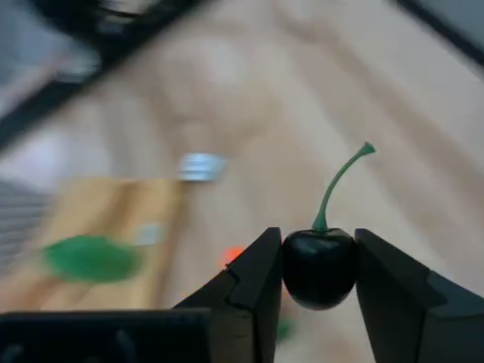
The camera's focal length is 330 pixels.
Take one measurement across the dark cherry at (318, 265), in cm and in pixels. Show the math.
Physical span ≈ 2.5 cm
Edges: (317, 231), (321, 309)
Span in pixels = √((321 - 317)² + (309 - 231)²) = 78 px
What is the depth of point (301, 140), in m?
0.357
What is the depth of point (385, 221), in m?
0.291
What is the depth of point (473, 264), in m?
0.255
